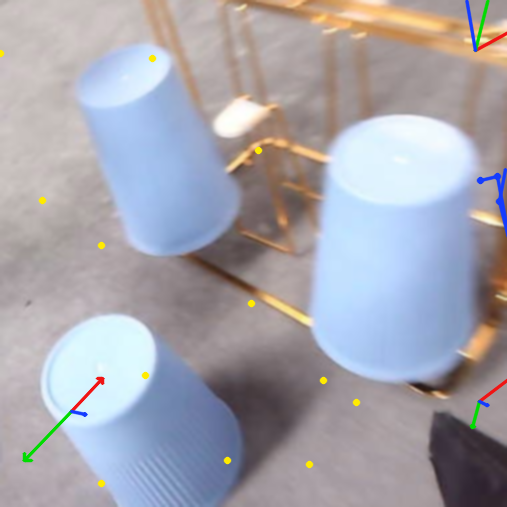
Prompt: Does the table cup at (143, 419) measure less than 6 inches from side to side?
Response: Yes

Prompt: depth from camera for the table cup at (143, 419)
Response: About 10.2 inches

